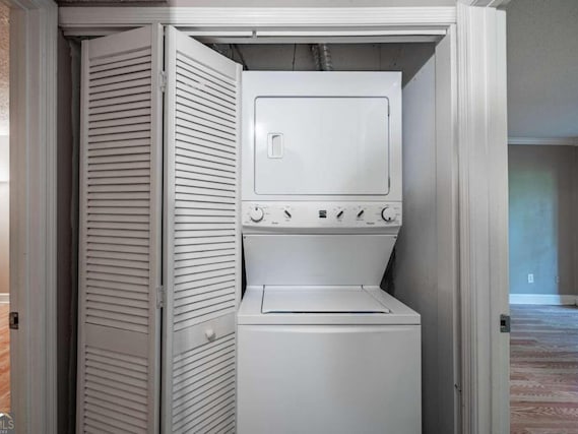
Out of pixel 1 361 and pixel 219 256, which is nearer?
pixel 219 256

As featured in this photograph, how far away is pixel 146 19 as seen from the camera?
4.30 feet

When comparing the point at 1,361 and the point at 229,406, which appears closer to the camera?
the point at 229,406

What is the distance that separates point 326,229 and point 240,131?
2.23 feet

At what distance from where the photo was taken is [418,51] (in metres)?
1.70

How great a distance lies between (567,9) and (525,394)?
9.08ft

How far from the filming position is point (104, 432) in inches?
50.7

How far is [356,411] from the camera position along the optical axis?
1299 millimetres

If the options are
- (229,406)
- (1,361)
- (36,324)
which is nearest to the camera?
(36,324)

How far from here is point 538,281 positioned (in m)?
5.21

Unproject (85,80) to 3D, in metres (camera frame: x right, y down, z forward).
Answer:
(-0.94, -0.63, 1.34)

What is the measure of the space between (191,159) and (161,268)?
1.64ft

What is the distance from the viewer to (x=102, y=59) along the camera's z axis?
132 cm

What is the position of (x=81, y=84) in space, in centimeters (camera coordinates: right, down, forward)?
(-96, -61, 135)

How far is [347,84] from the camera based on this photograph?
61.8 inches

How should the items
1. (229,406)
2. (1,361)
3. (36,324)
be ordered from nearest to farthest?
1. (36,324)
2. (229,406)
3. (1,361)

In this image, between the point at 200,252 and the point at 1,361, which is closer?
the point at 200,252

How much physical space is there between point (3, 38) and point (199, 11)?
5.28 ft

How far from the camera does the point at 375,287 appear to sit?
5.78 feet

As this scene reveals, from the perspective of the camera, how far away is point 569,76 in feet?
9.37

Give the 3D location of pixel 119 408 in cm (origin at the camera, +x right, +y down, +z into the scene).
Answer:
(-74, 83, 127)

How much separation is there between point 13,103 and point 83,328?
1.02 m

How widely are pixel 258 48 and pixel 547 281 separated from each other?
5952 mm
